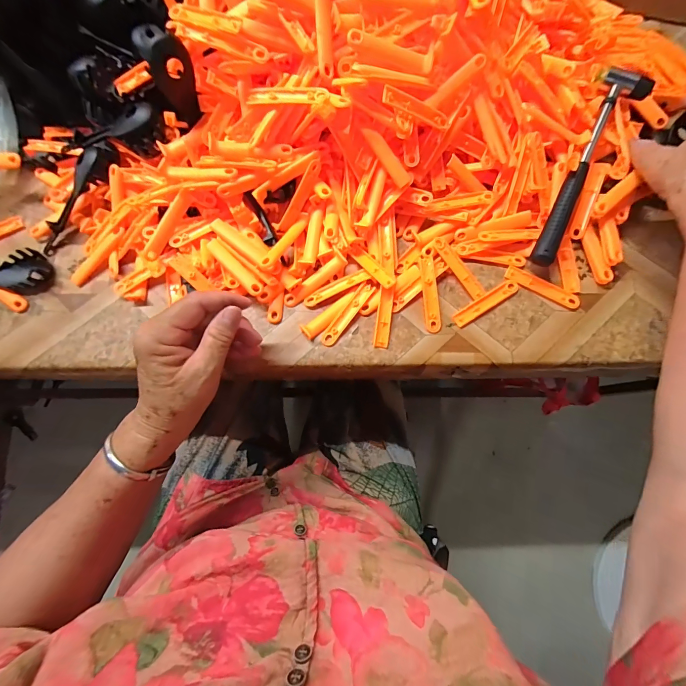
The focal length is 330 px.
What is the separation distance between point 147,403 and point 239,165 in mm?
227

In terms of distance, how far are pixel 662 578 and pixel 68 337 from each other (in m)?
0.505

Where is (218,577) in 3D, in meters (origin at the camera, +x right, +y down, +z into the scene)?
(-0.092, 0.174, 0.245)

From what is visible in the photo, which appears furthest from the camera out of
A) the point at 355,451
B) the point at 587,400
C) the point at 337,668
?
the point at 587,400

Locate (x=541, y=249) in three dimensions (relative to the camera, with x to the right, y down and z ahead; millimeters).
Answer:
(192, -90, 320)

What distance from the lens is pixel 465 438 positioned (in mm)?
1090

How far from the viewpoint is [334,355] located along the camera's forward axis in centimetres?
32.9

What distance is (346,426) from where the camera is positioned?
461mm

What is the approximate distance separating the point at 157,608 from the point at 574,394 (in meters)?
0.997

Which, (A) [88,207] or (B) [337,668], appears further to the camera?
(A) [88,207]

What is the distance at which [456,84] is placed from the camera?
306mm

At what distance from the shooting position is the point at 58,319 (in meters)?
0.340

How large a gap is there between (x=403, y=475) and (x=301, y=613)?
9.66 inches

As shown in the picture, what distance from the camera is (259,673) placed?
0.186 meters

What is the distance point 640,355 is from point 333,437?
0.356 meters

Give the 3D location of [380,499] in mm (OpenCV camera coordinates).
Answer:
(48, 200, 424)

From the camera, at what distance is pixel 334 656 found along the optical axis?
0.682ft

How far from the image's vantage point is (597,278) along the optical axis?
0.340m

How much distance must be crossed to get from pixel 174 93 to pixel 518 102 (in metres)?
0.319

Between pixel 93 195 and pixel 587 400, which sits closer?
pixel 93 195

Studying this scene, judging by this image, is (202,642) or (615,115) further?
(615,115)

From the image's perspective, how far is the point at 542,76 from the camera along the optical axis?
32.6 cm

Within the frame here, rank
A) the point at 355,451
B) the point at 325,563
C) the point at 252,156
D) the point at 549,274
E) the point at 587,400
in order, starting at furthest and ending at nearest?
the point at 587,400 > the point at 355,451 > the point at 549,274 > the point at 252,156 > the point at 325,563
